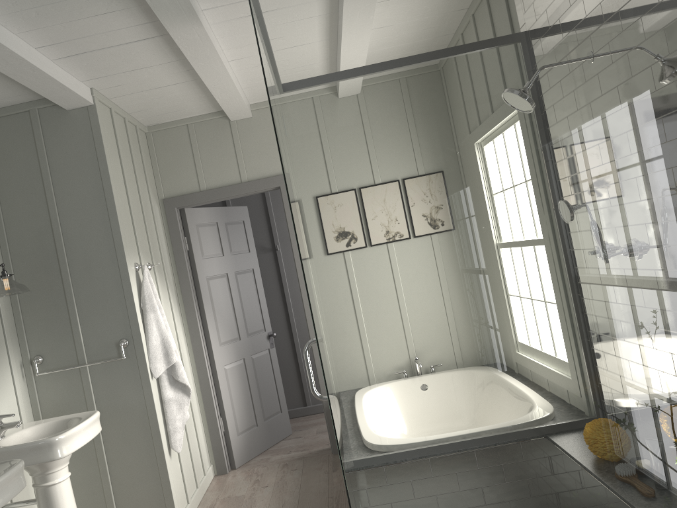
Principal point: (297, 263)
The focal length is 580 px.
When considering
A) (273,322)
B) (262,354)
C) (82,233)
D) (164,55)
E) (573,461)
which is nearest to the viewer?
(573,461)

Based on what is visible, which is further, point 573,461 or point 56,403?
point 56,403

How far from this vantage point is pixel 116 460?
357 centimetres

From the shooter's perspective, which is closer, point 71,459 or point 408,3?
point 408,3

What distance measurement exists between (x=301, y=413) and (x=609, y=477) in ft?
14.4

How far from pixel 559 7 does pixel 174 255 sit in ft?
11.3

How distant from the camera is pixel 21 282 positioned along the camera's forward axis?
360 centimetres

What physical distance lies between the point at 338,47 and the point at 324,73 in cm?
8

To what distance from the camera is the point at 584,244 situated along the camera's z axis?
160 cm

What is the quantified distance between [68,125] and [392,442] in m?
2.90

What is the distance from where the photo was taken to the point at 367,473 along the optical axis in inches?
64.5

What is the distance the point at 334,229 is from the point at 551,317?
0.64 meters

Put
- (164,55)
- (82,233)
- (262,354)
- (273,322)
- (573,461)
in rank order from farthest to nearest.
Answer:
(273,322) > (262,354) > (82,233) > (164,55) > (573,461)

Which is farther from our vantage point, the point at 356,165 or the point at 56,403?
the point at 56,403

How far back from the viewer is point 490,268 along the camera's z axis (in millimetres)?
1616

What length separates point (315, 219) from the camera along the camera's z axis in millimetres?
1643

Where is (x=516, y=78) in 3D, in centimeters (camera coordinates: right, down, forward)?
(60, -51, 161)

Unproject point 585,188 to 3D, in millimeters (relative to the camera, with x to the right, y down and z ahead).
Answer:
(789, -205, 1601)

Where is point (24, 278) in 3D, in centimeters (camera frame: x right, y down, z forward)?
(-168, 9, 360)

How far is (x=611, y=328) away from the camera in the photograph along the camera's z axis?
1599 mm

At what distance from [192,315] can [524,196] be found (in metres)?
3.33

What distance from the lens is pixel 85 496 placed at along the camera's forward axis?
11.8 feet

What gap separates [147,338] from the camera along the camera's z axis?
3.61 metres
